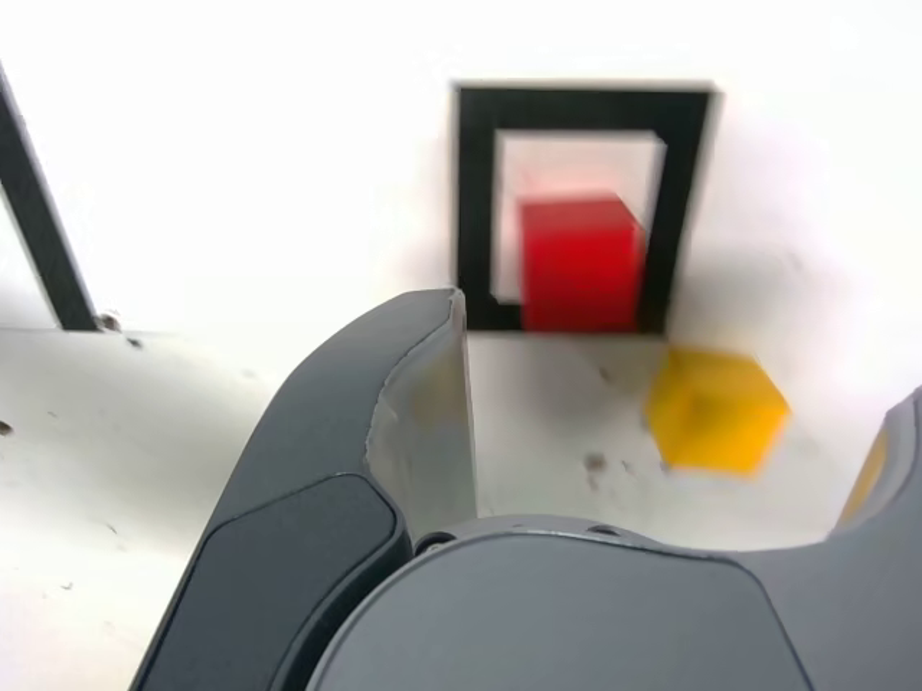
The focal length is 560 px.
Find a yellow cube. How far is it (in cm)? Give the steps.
Location: (715, 411)
Opposite edges: (647, 402), (783, 420)
Apparent size = √((783 − 647)² + (420 − 402)²) = 137 px
True size ≈ 5.9 cm
Distance = focal length × true size / apparent size = 560 × 5.9 / 137 = 24.1 cm
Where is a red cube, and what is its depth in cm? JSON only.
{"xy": [584, 245], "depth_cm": 19.4}
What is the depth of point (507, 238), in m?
0.236
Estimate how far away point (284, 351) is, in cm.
26.9
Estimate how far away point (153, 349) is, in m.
0.271
